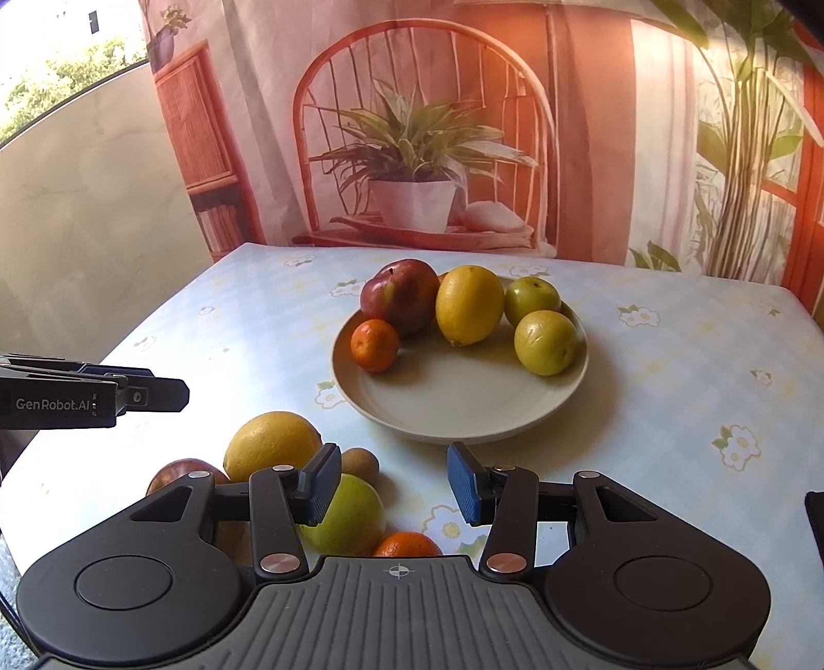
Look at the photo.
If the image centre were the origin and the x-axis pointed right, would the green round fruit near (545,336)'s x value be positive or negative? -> positive
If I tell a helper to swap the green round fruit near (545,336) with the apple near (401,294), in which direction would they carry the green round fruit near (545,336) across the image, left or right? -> left
